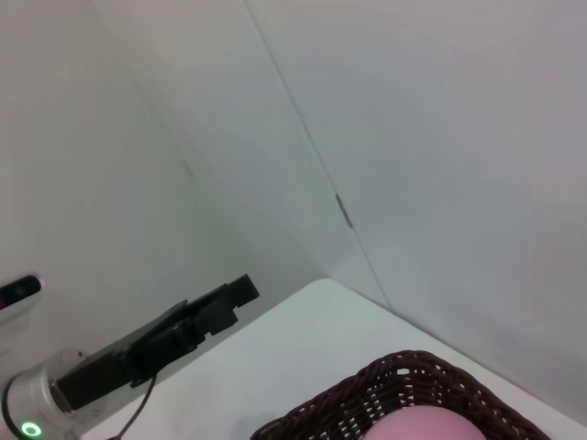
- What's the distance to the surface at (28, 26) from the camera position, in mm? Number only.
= 845
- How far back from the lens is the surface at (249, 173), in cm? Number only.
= 77.9
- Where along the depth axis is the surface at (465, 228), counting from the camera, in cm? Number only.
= 41.0
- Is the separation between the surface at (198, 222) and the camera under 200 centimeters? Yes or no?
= yes
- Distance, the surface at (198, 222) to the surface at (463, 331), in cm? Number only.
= 63.9
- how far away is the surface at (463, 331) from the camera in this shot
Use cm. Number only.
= 51.5
